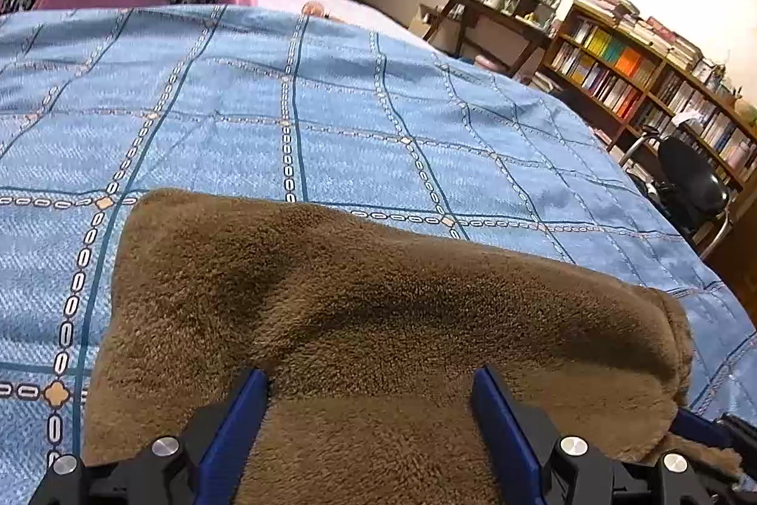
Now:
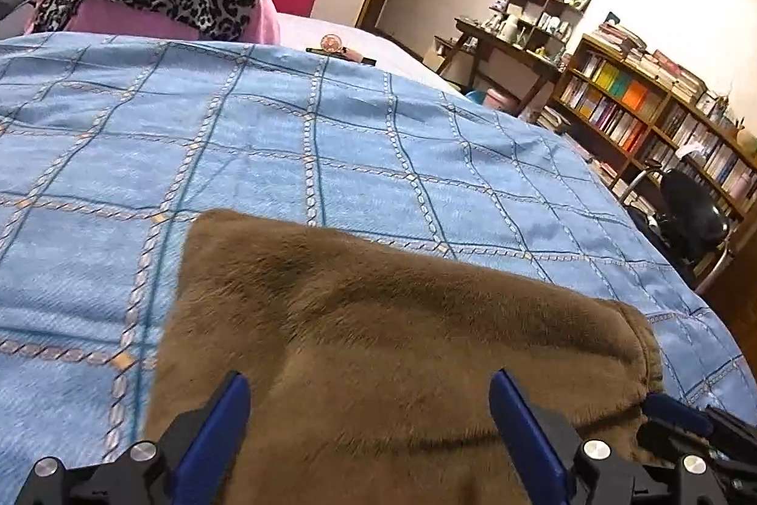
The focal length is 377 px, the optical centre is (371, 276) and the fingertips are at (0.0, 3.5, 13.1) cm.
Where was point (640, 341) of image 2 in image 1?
[679, 351]
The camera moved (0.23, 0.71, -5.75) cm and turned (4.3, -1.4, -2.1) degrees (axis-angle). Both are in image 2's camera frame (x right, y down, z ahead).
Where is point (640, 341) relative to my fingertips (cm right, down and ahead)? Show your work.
In image 1: (679, 351)
Lens distortion: too large to triangulate
Depth by eye ≈ 20.7 cm
Right of the camera ≈ 18.5 cm
Down from the camera ≈ 4.5 cm
Offset = (right, down, depth) - fingertips = (18.5, 4.5, 20.7) - (0.0, 3.5, 13.1) = (18.5, 1.0, 7.6) cm
Between the fingers? no
